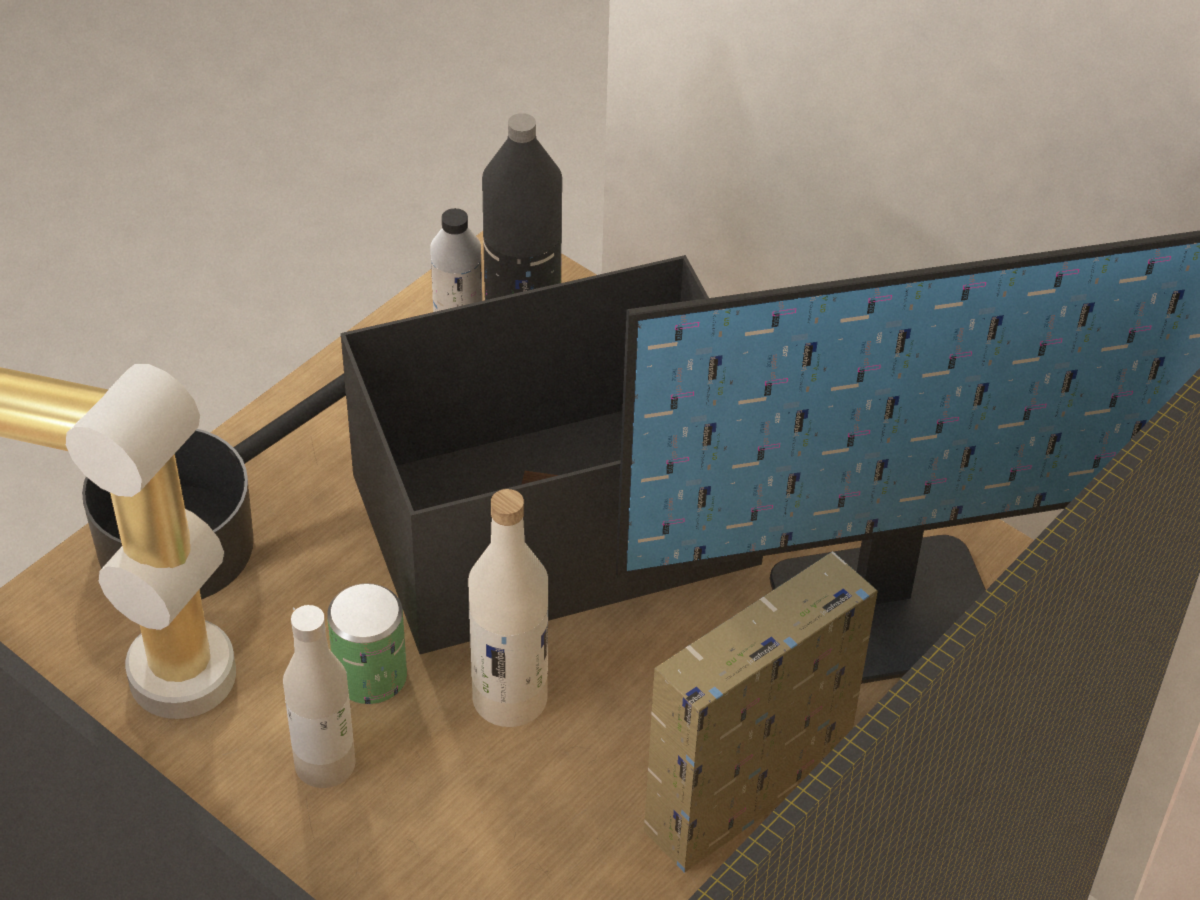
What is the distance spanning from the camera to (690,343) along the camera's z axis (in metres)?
2.006

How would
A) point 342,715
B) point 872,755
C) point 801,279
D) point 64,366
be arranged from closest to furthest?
point 872,755
point 342,715
point 801,279
point 64,366

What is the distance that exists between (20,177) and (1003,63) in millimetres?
2269

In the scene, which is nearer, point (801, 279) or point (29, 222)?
point (801, 279)

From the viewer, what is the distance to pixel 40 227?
401.5 centimetres

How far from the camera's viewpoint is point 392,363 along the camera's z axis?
2.383 metres

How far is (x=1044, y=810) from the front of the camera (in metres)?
2.319

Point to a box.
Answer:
[754, 708]

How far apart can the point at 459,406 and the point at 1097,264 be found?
0.744m

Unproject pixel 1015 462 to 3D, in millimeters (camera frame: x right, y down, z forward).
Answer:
(409, 12, 2232)

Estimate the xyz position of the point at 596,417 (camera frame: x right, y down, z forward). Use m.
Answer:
(-0.004, -0.037, 2.556)

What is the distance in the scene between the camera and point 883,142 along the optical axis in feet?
8.426

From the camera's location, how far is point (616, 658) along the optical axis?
2332mm

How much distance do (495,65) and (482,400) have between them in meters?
2.001

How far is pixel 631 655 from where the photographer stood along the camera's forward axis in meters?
2.335

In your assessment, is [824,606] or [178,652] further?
[178,652]

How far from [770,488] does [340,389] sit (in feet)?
1.684

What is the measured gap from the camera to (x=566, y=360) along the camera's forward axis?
2.471 m

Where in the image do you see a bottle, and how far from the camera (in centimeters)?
[521,214], 246.1 centimeters
